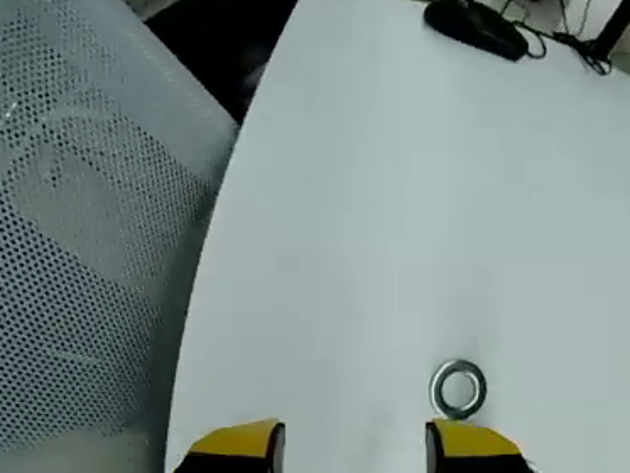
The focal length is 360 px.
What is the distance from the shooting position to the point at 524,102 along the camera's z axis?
0.897 ft

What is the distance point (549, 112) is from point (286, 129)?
0.242m

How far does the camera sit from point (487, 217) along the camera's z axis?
0.228 metres

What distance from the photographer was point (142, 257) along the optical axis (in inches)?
8.52

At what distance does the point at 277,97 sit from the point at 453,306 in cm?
20.7

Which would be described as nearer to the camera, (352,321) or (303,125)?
(352,321)

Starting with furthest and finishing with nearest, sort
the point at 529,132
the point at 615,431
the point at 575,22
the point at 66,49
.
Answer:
the point at 575,22, the point at 529,132, the point at 615,431, the point at 66,49

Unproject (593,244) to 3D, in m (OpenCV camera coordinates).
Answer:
(0.216, 0.001, 0.218)

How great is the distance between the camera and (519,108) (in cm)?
27.0

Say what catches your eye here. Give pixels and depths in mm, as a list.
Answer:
- white worktop (532, 198): 234 mm
- washer (458, 389): 185 mm

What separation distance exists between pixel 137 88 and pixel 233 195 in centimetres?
9.8

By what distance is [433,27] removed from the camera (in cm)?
31.4

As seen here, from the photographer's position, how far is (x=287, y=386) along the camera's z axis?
0.191 meters

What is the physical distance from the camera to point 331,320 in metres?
0.205

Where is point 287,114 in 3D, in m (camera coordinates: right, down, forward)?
(-0.022, -0.095, 0.267)

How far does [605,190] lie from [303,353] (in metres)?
0.287

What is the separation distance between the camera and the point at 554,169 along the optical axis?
24.4 cm

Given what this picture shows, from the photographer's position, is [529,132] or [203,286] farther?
[529,132]
